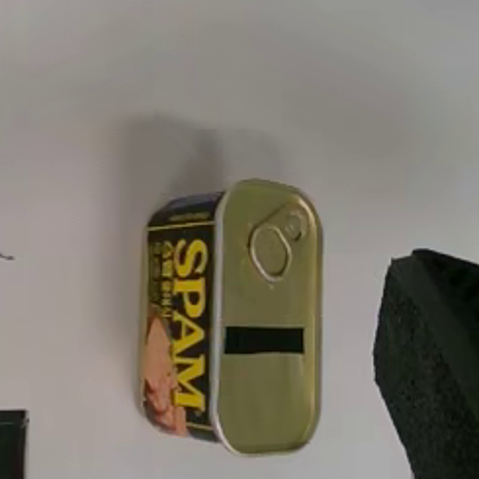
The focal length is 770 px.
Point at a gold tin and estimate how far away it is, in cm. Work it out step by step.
Position in the image: (235, 257)
Opposite edges: (228, 448), (232, 186)
Apparent size = sqrt((232 - 228)**2 + (448 - 186)**2) = 262 px
Physical size ~ 9.1 cm
Distance from the camera = focal length * physical size / apparent size = 770 * 9.1 / 262 = 26.7 cm
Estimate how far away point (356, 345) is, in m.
0.372
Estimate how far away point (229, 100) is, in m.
0.341
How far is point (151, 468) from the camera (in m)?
0.299
